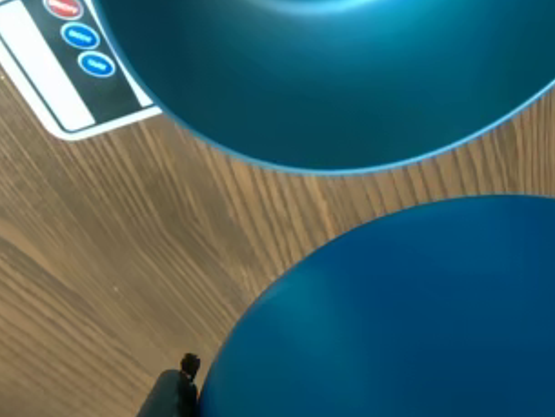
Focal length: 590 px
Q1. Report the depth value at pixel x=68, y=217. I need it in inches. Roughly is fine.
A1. 13 inches

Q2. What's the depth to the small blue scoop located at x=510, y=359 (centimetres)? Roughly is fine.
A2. 6 centimetres

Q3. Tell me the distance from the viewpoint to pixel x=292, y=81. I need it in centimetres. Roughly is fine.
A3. 22 centimetres

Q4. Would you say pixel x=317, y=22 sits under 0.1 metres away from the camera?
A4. no

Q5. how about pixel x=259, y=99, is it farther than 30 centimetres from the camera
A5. no

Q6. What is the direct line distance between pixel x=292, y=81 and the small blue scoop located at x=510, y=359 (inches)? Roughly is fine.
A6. 7 inches

